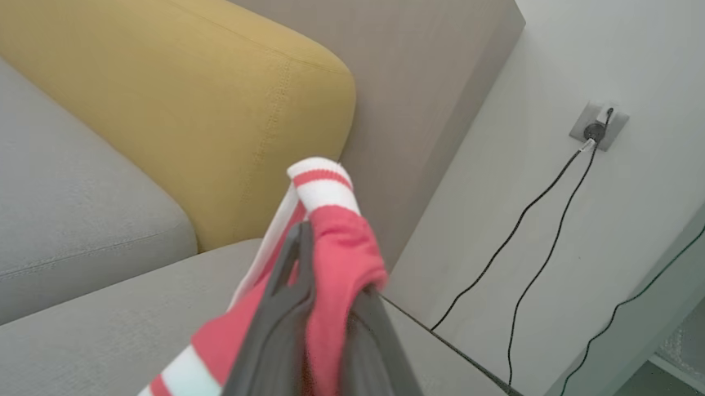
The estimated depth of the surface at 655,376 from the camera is 34.4 in.
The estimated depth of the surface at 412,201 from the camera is 35.5 in.
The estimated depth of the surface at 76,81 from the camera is 32.0 in.
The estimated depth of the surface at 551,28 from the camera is 35.8 in.
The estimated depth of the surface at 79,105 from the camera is 32.1 in.
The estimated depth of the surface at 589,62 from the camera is 35.0 in.
